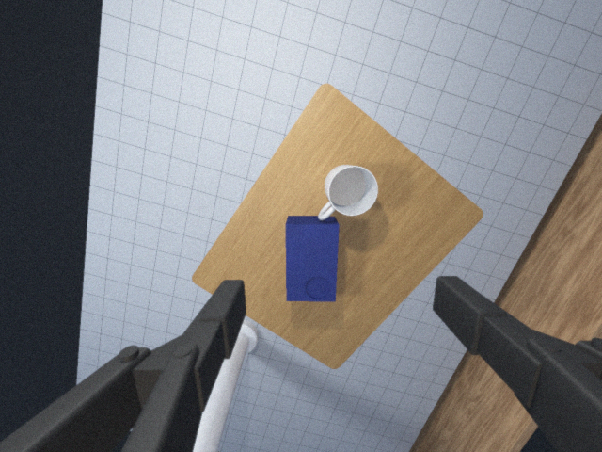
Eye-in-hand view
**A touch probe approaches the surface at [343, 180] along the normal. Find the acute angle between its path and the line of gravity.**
0°.

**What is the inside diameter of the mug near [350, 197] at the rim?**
84 mm.

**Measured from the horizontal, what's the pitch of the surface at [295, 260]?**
0°.

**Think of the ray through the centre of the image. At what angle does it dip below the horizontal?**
75°.

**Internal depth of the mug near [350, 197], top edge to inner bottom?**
84 mm.

